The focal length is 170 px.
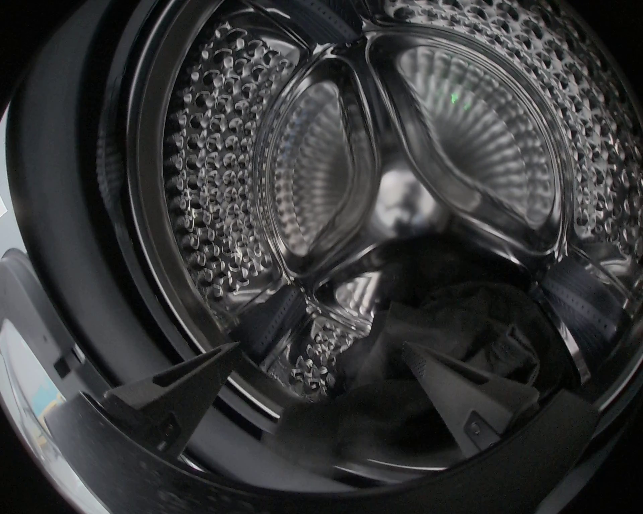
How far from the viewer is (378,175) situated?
0.612 feet

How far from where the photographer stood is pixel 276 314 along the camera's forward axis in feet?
0.819

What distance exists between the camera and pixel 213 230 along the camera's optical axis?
235 mm

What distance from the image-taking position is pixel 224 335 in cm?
15.2

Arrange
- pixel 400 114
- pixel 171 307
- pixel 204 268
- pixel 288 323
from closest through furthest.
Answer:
pixel 171 307, pixel 400 114, pixel 204 268, pixel 288 323

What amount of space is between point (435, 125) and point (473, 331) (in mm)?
213

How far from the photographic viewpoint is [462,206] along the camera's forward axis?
16.1 centimetres

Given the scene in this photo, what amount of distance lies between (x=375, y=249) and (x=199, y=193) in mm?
254

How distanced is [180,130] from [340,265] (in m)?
0.291

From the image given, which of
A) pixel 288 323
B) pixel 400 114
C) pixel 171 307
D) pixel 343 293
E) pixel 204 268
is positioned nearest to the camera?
pixel 171 307

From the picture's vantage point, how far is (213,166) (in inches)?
8.16

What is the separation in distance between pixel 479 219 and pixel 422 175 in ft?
0.298

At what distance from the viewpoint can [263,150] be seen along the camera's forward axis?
270 millimetres

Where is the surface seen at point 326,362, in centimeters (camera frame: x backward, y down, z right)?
(-26.7, 17.8, 0.8)

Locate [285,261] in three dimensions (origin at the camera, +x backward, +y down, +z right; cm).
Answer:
(-34.9, 1.0, -7.2)

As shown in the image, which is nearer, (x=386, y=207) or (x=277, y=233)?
(x=386, y=207)

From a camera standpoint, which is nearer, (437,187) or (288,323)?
(437,187)

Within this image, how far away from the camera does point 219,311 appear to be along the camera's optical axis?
22.7cm

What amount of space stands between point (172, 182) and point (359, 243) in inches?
10.07

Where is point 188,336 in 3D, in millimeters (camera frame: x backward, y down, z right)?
(-109, 62, -104)

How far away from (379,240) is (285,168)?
0.238 meters

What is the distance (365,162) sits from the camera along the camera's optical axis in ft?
0.635

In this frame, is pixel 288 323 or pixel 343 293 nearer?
pixel 288 323
